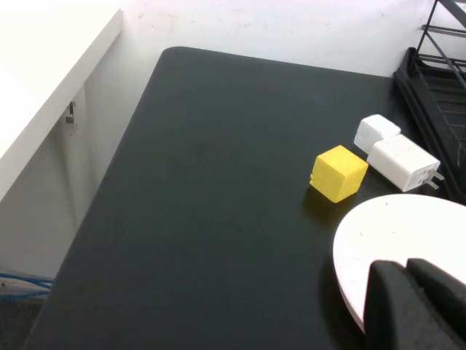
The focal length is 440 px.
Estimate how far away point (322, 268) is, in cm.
36.9
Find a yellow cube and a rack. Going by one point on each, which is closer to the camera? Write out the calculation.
Yellow cube: at (338, 171), depth ≈ 41.9 cm
Rack: at (432, 90), depth ≈ 63.7 cm
Compare the depths: 41.9 < 63.7
Answer: yellow cube
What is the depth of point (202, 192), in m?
0.42
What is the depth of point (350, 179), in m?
0.43
